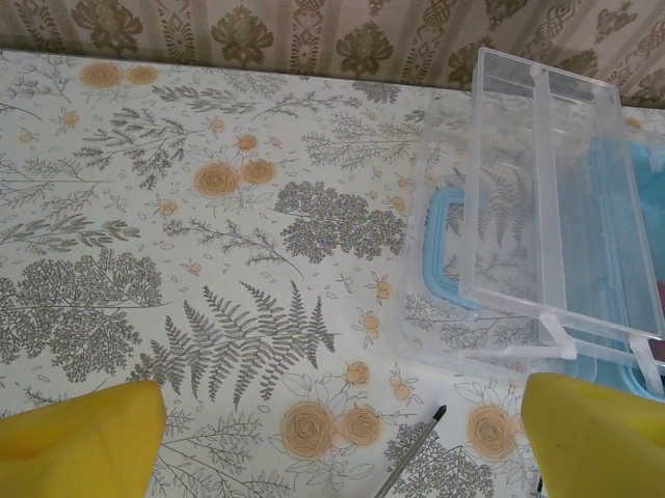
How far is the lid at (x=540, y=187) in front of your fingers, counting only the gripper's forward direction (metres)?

roughly 0.221 m

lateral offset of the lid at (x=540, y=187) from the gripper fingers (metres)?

right by 0.150 m

